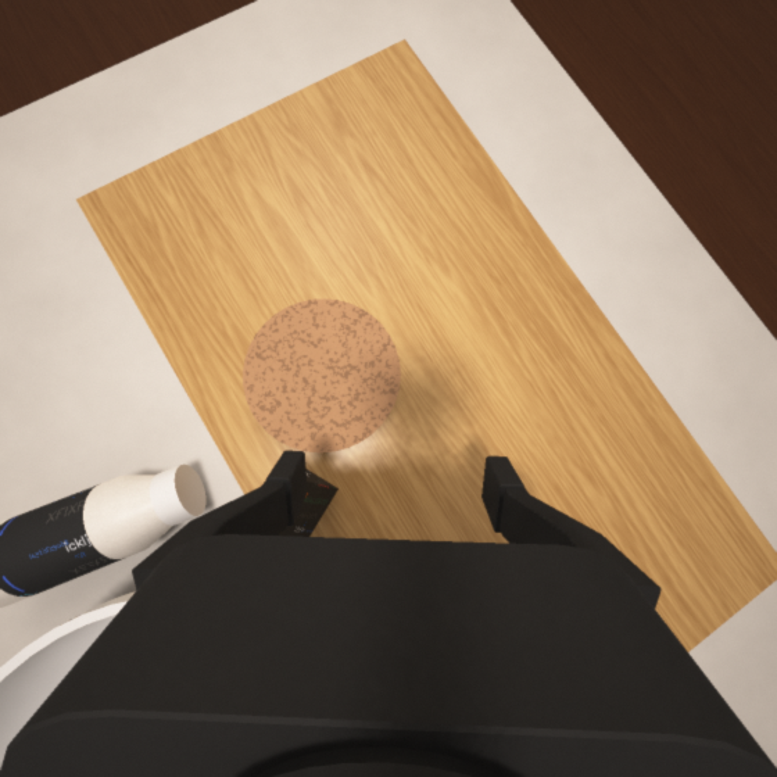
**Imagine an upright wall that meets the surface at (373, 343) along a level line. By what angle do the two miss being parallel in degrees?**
roughly 90 degrees

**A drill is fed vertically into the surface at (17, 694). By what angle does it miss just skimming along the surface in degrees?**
roughly 14 degrees

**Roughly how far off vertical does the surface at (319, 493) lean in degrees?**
roughly 25 degrees

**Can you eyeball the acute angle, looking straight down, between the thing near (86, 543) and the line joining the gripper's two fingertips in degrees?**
roughly 23 degrees

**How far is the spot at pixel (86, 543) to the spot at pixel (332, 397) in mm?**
roughly 142 mm

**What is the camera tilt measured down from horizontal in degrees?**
roughly 81 degrees

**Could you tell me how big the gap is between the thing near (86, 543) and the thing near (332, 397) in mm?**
roughly 44 mm

